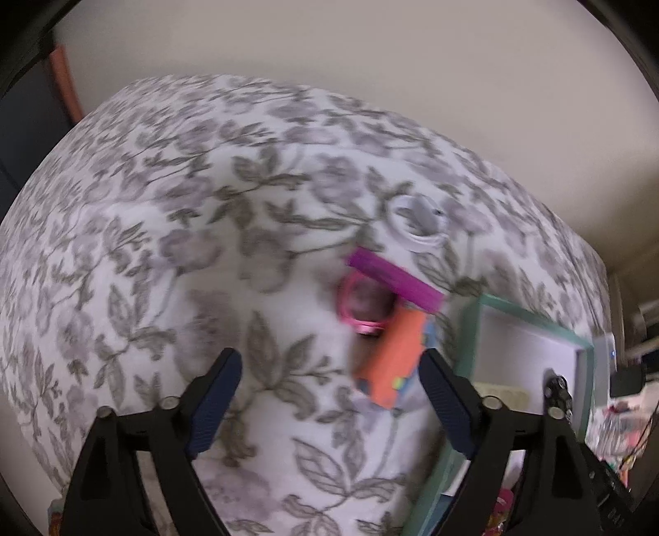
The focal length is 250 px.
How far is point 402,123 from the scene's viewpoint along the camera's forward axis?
1.018 feet

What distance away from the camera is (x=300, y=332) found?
186mm

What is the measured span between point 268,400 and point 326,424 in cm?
4.6

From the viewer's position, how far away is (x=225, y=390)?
90 mm

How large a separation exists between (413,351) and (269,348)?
0.103 metres

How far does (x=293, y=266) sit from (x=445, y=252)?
146 mm

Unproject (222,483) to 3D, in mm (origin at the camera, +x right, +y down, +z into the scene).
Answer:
(-80, 150, 133)

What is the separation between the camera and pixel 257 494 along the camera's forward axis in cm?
13.4

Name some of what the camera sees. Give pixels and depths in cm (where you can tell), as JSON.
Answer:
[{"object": "white cable coil", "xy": [418, 225]}, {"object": "purple bar", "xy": [396, 283], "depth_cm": 18.3}, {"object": "pink ring", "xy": [363, 305]}]

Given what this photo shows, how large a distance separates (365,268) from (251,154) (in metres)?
0.190

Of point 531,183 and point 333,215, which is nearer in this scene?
point 333,215

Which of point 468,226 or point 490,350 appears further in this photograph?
point 468,226

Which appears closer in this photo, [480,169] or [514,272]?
[514,272]

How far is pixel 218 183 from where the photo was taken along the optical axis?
0.761 ft

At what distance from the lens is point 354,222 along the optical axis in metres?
0.230

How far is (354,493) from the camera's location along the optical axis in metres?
0.142

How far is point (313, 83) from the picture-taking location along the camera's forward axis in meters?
0.333

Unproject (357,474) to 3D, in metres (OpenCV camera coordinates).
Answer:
(0.022, 0.142, 0.149)
